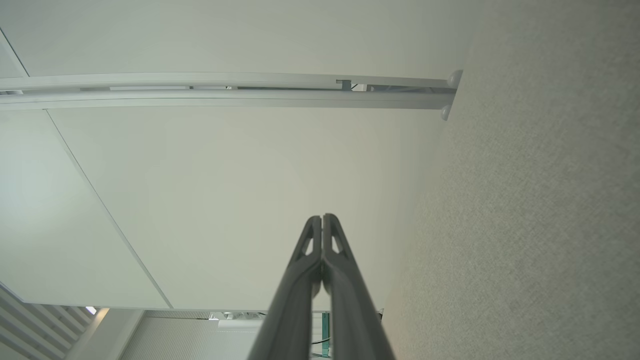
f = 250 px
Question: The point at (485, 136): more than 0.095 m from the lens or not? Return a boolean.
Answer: true

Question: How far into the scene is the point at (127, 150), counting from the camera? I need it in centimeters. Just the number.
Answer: 69.9

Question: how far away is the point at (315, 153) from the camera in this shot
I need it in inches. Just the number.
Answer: 26.4

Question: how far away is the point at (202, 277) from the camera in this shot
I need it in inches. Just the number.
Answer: 41.5

